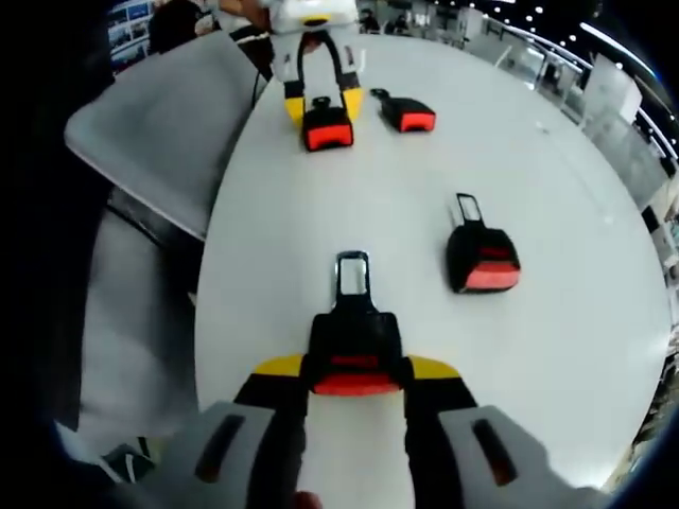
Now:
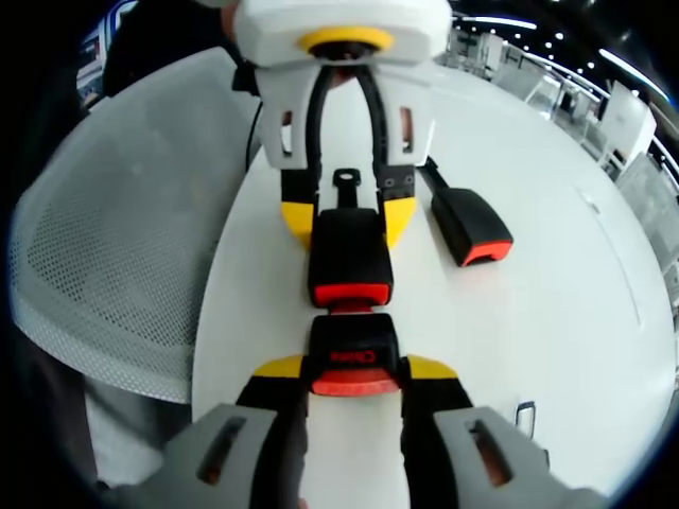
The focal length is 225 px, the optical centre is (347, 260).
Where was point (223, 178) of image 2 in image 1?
[234, 115]
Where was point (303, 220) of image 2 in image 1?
[298, 108]
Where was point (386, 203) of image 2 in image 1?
[344, 92]
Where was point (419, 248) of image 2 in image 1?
[372, 126]
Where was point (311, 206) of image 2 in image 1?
[301, 99]
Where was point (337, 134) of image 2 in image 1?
[317, 84]
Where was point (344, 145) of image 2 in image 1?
[318, 86]
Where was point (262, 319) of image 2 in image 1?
[272, 162]
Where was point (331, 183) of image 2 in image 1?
[311, 103]
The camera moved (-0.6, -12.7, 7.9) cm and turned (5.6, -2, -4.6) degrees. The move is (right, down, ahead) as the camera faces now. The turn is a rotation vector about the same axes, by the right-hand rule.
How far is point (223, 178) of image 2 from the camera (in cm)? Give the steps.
Match in image 1: (234, 115)
Lens distortion: too large to triangulate
Depth ≈ 23.5 cm
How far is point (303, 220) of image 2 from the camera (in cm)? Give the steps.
Match in image 1: (298, 108)
Lens distortion: too large to triangulate
Depth ≈ 14.1 cm
